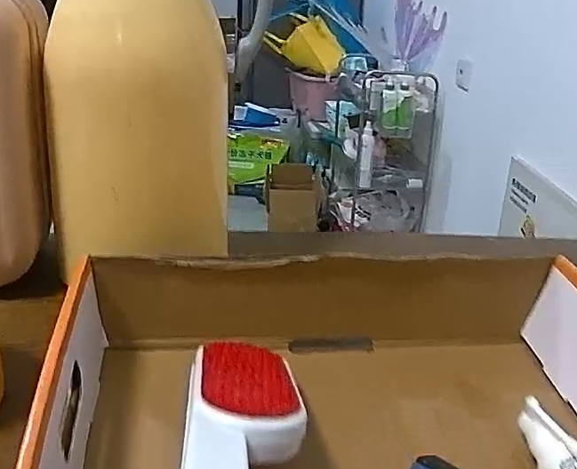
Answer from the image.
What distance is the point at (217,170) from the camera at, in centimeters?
51
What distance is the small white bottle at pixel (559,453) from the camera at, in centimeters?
32
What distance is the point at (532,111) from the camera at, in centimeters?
149
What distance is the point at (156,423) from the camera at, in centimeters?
36
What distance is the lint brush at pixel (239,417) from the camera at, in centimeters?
28
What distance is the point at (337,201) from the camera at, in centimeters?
233
